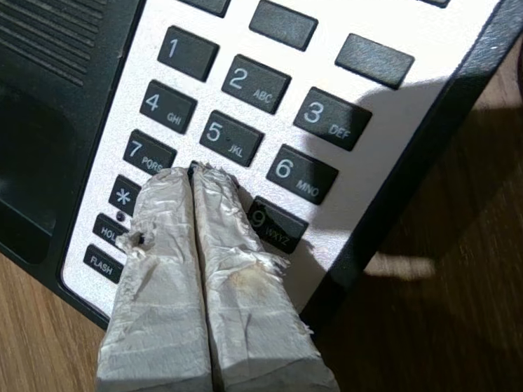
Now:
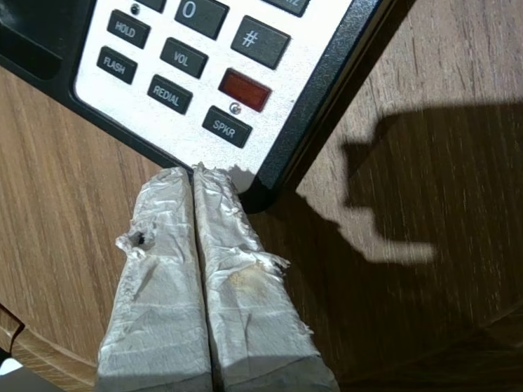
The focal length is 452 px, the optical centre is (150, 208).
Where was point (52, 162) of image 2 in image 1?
[43, 317]
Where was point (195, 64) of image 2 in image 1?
hidden
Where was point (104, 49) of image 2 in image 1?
[91, 249]
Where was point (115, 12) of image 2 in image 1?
[102, 218]
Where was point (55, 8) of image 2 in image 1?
[42, 188]
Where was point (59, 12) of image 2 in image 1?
[46, 193]
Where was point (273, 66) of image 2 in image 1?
hidden
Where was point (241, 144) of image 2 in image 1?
hidden
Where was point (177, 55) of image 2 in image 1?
hidden
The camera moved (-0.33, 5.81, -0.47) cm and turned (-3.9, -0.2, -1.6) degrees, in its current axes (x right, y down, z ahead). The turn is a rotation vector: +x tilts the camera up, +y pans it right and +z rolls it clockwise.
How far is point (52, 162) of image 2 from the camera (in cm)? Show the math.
Same point in image 1: (43, 317)
Lens distortion: small
Without the rotation = (43, 317) rotated by (3.9, 0.2, 1.6) degrees = (44, 282)
Parallax in y = 282 - 162 = 120 px
Pixels from centre = 282 - 208 = 74 px
Depth = (focal length · move down - pixels from centre · move ahead) / parallax = (452 · 5.81 - 74 · (-0.47)) / 120 = (2626.12 - (-34.78)) / 120 = 2660.9 / 120 = 22.2 cm
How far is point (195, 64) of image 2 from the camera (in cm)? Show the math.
Same point in image 1: hidden, so can't triangulate
Depth ≈ 14.2 cm
